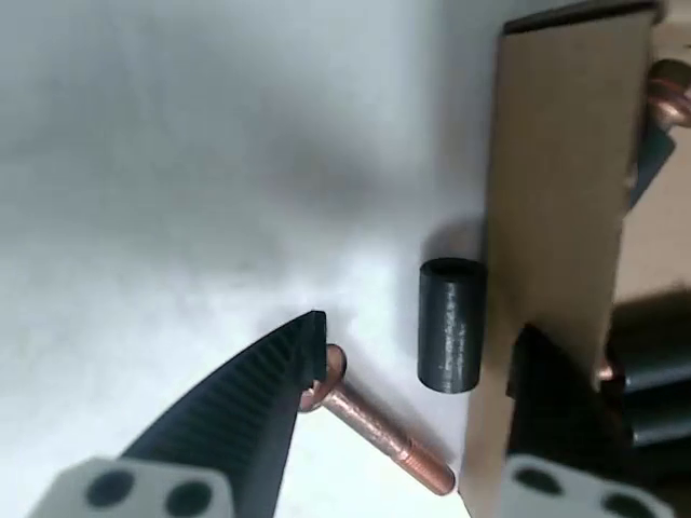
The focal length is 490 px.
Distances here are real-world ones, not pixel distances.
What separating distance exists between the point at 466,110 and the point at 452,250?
40 mm

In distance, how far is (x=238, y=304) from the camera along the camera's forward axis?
0.133 metres

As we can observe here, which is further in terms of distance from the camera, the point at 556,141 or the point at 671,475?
the point at 671,475

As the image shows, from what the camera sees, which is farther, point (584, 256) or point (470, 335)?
point (470, 335)

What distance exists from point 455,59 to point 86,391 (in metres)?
0.130

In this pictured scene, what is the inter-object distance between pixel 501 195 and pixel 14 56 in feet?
0.398

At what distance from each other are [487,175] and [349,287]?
51 millimetres

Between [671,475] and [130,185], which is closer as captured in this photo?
[130,185]

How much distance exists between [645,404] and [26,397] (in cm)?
18.0

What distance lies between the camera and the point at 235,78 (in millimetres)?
116

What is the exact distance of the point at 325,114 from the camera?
0.402 feet

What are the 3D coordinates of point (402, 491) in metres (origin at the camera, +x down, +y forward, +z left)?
(0.080, 0.169, -0.016)

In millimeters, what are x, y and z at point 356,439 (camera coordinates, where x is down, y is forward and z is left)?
(59, 158, -1)

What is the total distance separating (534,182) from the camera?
0.121m

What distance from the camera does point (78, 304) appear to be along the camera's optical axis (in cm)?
12.5

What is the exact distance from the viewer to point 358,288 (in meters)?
0.139

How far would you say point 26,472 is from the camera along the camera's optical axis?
0.440 feet

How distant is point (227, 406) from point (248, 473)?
17 mm

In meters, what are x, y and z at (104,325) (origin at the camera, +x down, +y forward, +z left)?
(0.017, 0.128, 0.065)

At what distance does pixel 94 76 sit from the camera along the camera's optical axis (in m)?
0.110

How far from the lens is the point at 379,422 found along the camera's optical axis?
0.149 m
